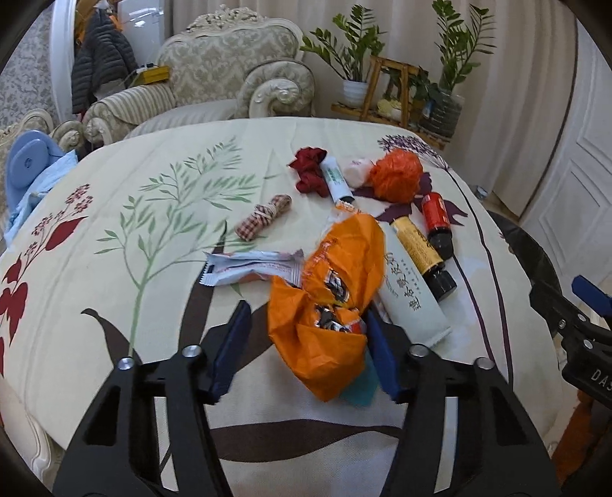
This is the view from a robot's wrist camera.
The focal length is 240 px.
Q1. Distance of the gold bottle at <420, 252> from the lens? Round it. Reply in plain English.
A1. Seen from the camera, the gold bottle at <420, 252> lies at a depth of 16 centimetres.

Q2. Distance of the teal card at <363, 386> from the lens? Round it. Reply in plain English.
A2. Seen from the camera, the teal card at <363, 386> lies at a depth of 11 centimetres.

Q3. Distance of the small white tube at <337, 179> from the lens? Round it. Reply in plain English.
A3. Seen from the camera, the small white tube at <337, 179> lies at a depth of 23 centimetres.

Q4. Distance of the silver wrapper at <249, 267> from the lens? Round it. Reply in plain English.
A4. Seen from the camera, the silver wrapper at <249, 267> lies at a depth of 15 centimetres.

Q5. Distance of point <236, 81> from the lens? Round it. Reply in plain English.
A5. Seen from the camera, point <236, 81> lies at a depth of 119 centimetres.

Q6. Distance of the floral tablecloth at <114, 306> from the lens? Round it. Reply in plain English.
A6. Seen from the camera, the floral tablecloth at <114, 306> lies at a depth of 13 centimetres.

